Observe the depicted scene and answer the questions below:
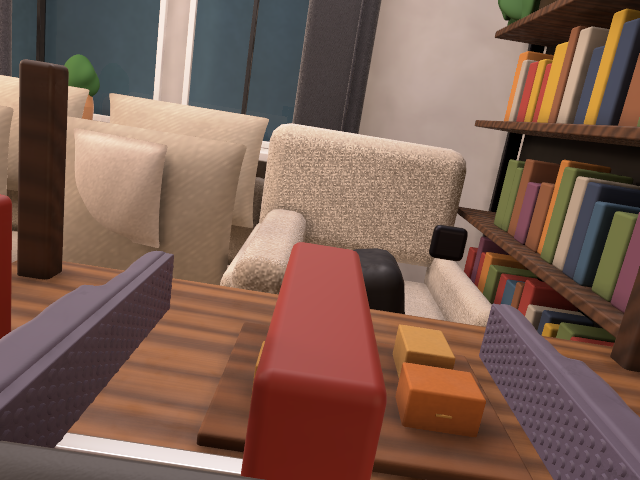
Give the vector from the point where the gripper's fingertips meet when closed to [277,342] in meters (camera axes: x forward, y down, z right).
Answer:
(-0.022, 0.011, -0.019)

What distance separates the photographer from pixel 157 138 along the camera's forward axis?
166.4 centimetres

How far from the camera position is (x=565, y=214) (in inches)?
55.31

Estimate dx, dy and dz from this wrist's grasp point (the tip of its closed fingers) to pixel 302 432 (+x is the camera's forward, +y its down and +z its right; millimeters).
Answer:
(-41, 36, -10)

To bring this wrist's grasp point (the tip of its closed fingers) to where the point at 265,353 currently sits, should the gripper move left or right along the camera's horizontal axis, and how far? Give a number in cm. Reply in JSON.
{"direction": "left", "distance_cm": 2.3}

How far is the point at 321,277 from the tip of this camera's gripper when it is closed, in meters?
0.06

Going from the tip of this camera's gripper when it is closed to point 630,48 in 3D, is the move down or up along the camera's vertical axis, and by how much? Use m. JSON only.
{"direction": "up", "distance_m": 0.488}

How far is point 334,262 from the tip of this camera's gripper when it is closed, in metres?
0.09

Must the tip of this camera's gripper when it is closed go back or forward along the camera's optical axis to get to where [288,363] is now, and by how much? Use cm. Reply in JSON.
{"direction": "back", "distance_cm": 3.6}

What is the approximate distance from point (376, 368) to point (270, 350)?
0.04m

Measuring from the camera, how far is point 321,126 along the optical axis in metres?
2.52

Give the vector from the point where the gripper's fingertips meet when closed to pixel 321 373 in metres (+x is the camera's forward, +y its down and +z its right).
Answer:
(-0.039, 0.017, -0.003)

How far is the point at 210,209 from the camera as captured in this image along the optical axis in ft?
5.52

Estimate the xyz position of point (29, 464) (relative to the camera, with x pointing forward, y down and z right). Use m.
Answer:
(0.069, 0.031, -0.040)

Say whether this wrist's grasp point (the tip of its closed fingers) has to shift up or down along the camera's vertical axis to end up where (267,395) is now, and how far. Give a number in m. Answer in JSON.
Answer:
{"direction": "down", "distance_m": 0.023}

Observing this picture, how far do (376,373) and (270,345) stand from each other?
0.129ft

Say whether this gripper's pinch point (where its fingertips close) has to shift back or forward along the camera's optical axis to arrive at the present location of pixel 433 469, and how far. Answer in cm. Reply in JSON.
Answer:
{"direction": "forward", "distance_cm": 26.3}

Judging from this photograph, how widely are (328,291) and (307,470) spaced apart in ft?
0.31

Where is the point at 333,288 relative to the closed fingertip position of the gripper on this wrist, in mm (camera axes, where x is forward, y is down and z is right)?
(45, -3, 3)

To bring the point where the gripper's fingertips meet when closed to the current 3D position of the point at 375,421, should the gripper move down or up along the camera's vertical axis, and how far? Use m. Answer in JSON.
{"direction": "down", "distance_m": 0.032}
